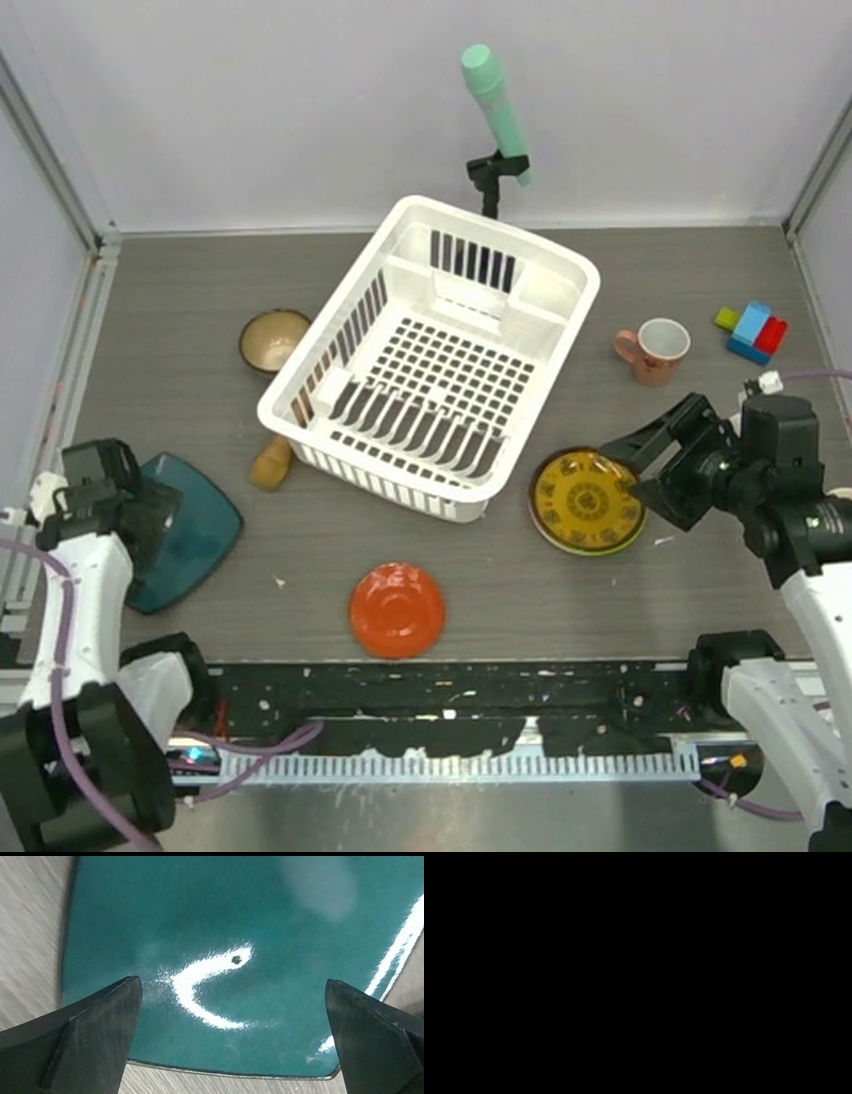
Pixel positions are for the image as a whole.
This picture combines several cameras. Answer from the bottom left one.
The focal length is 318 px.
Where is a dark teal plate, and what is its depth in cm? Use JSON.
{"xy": [256, 899], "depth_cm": 16.8}
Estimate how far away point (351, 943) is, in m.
0.19
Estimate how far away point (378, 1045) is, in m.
0.09
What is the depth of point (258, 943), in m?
0.18
